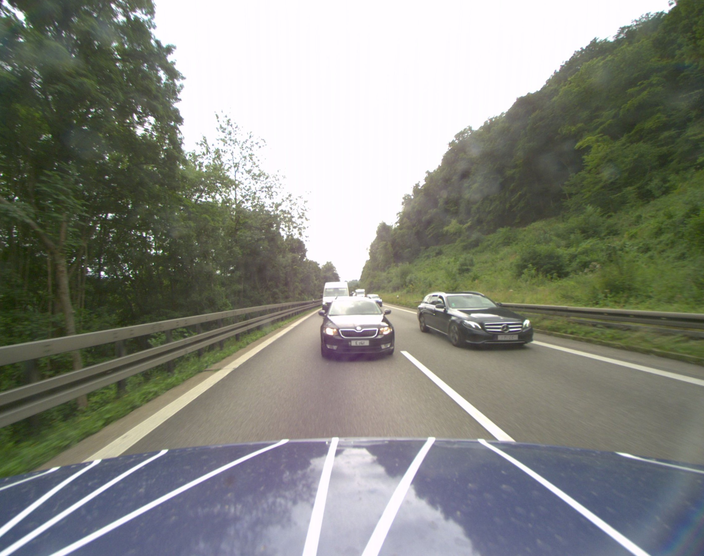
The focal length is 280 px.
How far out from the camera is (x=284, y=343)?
9568 millimetres

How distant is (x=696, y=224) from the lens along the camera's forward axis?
21.3 m

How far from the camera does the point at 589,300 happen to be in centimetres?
1396

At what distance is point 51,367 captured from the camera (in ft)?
10.1

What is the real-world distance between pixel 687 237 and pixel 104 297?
37.5 meters

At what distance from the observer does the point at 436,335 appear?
9229mm

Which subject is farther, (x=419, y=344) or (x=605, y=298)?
(x=605, y=298)

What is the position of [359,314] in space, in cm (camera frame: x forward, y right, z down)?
(834, 18, 109)

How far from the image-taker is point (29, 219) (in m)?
5.73

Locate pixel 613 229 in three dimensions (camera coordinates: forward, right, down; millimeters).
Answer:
(42181, 35856, -6590)

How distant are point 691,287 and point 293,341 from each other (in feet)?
46.1

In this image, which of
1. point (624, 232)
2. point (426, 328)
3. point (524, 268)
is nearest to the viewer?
point (426, 328)

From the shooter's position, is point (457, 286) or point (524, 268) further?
point (524, 268)

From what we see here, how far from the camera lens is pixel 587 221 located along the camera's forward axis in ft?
149

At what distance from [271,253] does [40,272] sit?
22120mm

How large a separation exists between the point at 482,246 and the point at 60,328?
3370 inches

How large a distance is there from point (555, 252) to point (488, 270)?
16189 millimetres

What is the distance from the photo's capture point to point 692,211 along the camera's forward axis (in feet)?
81.3

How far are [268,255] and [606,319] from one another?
28.0m

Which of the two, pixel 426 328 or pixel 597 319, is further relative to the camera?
pixel 426 328

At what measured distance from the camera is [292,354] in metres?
7.75

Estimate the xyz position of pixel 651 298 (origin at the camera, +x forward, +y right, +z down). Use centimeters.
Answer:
(1169, 1147, 81)

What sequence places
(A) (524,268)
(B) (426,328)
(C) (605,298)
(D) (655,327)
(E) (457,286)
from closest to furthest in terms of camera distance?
(D) (655,327)
(B) (426,328)
(C) (605,298)
(E) (457,286)
(A) (524,268)
